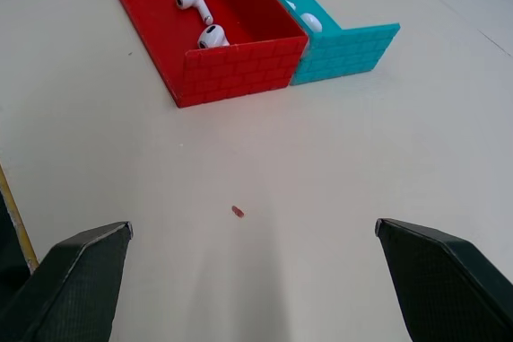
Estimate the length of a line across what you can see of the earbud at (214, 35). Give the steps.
Physical span ≈ 1.7 cm
Edge pixels: (199, 38), (224, 34)
Span in pixels = sqrt((224 - 199)^2 + (38 - 34)^2) = 25 px
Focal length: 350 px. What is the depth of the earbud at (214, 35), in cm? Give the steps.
Distance from the camera = focal length * physical span / span in pixels = 350 * 1.7 / 25 = 23.8 cm
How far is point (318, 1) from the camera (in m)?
0.287
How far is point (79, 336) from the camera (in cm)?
6.6
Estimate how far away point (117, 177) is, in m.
0.165
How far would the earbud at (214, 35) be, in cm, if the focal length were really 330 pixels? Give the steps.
Distance from the camera = focal length * physical span / span in pixels = 330 * 1.7 / 25 = 22.4 cm
